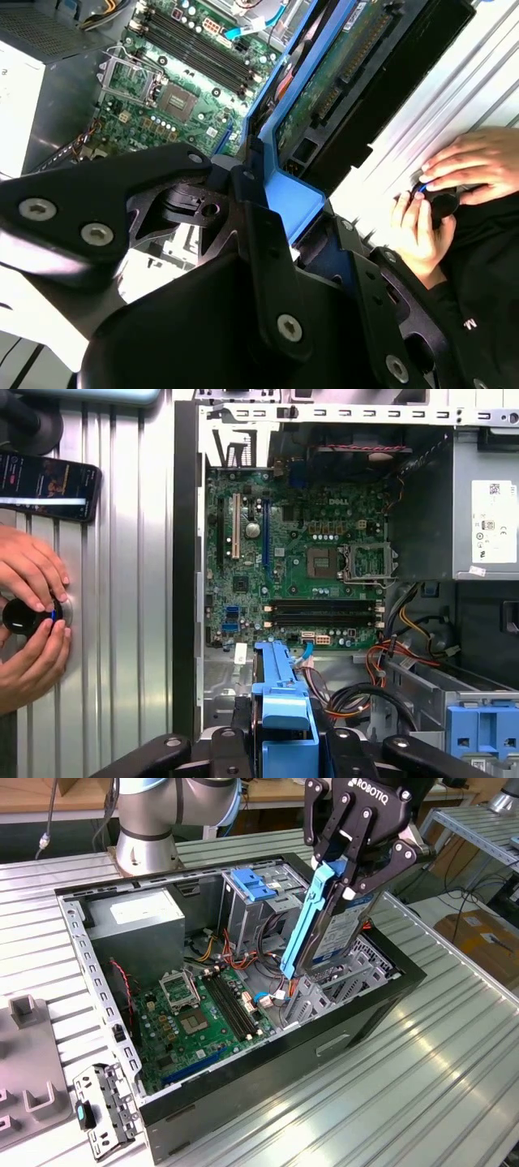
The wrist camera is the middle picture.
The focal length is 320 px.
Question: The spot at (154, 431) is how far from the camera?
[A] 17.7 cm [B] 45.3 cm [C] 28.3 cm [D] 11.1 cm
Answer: [B] 45.3 cm

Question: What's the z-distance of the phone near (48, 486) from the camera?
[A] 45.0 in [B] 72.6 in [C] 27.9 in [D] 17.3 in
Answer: [D] 17.3 in

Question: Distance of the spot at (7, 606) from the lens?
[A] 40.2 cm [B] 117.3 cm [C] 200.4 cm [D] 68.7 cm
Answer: [A] 40.2 cm

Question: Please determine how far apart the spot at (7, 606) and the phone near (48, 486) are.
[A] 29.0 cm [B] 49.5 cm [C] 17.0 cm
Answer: [C] 17.0 cm

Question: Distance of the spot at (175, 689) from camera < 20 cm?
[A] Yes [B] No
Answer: [B] No

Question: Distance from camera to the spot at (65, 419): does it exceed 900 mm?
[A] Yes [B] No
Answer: [B] No

